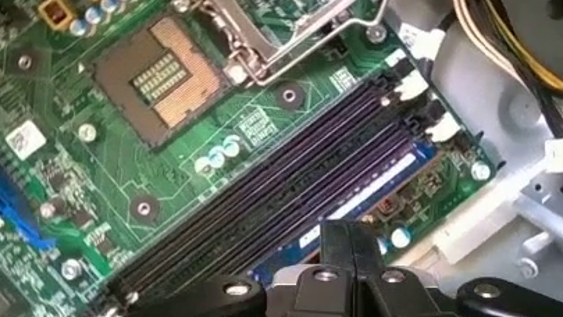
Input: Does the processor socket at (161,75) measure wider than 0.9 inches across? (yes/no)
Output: Yes.
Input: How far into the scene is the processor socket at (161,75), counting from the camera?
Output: 22.1 centimetres.
